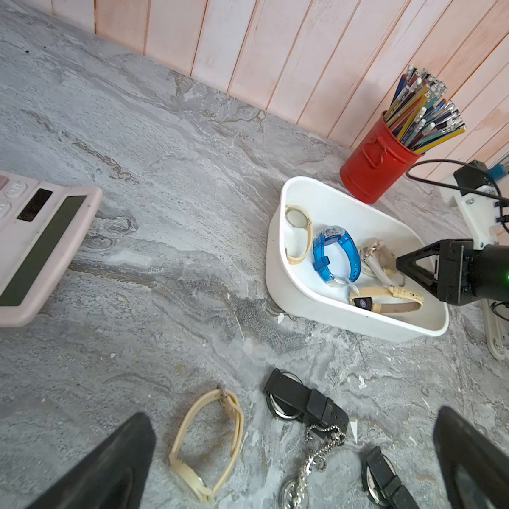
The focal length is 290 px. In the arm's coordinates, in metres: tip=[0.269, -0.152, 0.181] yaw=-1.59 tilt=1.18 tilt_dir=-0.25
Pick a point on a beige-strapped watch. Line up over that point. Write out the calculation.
Beige-strapped watch: pixel (185, 472)
Going straight down, the gripper lands at: (186, 461)
Offset right in the picture ≈ -0.004 m
Offset up in the picture ≈ -0.008 m
Picture right, in the arm's axes = (cos(yaw), sin(yaw)) = (cos(-1.59), sin(-1.59)) = (-0.019, -1.000)
Picture up, in the arm's axes = (-sin(yaw), cos(yaw)) = (1.000, -0.019)
Move = offset right × picture right + offset up × picture up = -0.004 × (-0.019, -1.000) + (-0.008) × (1.000, -0.019) = (-0.008, 0.004) m
New position = tip + move = (0.269, -0.152) + (-0.008, 0.004) = (0.261, -0.148) m
Distance to move = √((-0.008)² + 0.004²) = 0.009 m
Lined up before the move (within 0.02 m)? 0.009 < 0.02, so yes
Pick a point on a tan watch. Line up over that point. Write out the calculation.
Tan watch: pixel (366, 290)
Going straight down, the gripper lands at: (186, 461)
Offset right in the picture ≈ 0.179 m
Offset up in the picture ≈ 0.171 m
Picture right, in the arm's axes = (cos(yaw), sin(yaw)) = (cos(-1.59), sin(-1.59)) = (-0.019, -1.000)
Picture up, in the arm's axes = (-sin(yaw), cos(yaw)) = (1.000, -0.019)
Move = offset right × picture right + offset up × picture up = 0.179 × (-0.019, -1.000) + 0.171 × (1.000, -0.019) = (0.168, -0.182) m
New position = tip + move = (0.269, -0.152) + (0.168, -0.182) = (0.437, -0.334) m
Distance to move = √(0.168² + (-0.182)²) = 0.248 m
Lined up before the move (within 0.02 m)? 0.248 ≥ 0.02, so no
